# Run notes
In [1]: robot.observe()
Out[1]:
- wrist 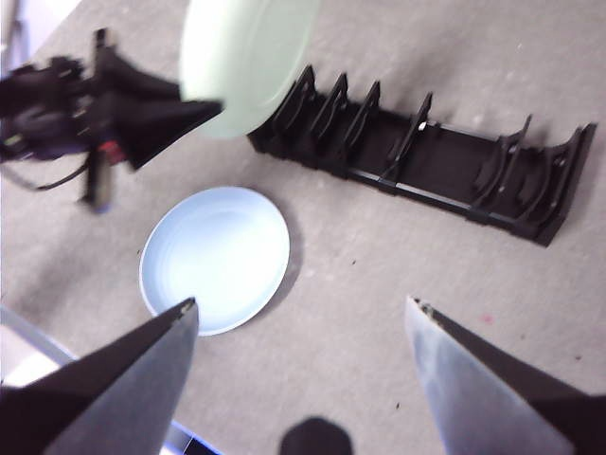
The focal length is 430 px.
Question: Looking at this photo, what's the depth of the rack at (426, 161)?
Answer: 55.0 cm

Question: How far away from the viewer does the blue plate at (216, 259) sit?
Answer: 56.0 cm

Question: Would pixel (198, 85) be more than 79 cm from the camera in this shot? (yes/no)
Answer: no

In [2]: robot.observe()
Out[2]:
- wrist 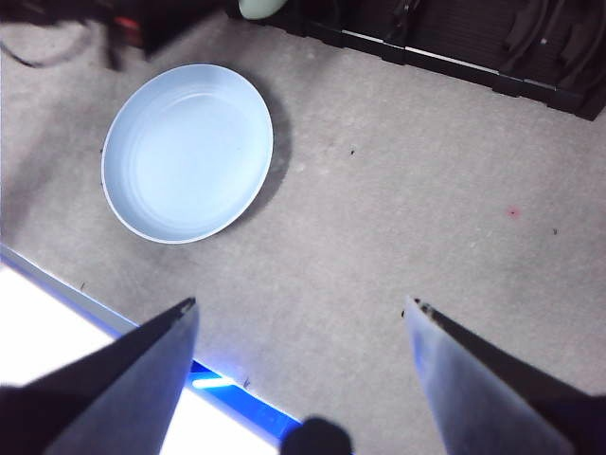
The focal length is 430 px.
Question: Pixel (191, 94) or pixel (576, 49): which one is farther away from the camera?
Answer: pixel (191, 94)

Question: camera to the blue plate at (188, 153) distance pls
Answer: 47.7 cm

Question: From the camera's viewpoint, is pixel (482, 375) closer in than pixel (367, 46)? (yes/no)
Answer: yes

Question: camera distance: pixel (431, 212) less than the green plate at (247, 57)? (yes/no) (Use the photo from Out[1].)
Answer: no

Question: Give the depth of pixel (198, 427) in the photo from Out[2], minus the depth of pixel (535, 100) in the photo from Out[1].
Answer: -14.7 cm

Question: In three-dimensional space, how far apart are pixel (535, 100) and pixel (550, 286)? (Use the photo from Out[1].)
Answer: 25.4 cm

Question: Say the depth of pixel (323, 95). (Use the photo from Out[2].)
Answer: 45.4 cm

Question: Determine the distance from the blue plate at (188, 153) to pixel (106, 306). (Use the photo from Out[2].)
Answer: 19.0 cm

